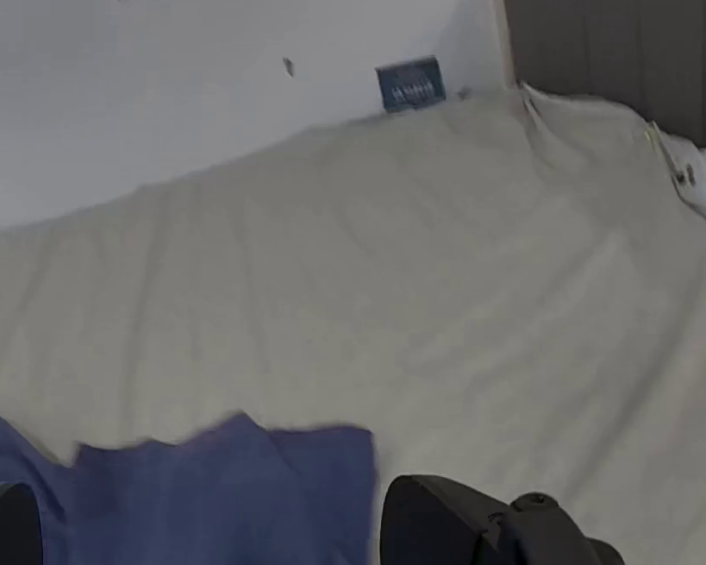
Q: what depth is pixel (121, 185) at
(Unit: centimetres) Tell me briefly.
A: Close to 114.5 centimetres.
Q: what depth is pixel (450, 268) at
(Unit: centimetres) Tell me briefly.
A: Estimated at 57.5 centimetres.
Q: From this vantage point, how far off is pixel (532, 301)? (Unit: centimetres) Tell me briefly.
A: Roughly 50.5 centimetres.
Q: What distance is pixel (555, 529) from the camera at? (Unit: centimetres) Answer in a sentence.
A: Pixel (555, 529) sits about 7.7 centimetres away.
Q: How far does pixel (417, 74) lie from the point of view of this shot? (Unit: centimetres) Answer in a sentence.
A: I'd say 124.6 centimetres.
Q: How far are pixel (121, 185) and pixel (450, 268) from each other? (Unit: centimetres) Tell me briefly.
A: About 93.4 centimetres.
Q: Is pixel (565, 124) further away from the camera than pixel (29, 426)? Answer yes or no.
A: Yes.
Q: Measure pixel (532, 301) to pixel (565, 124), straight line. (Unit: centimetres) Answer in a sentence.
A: It's about 51.8 centimetres.
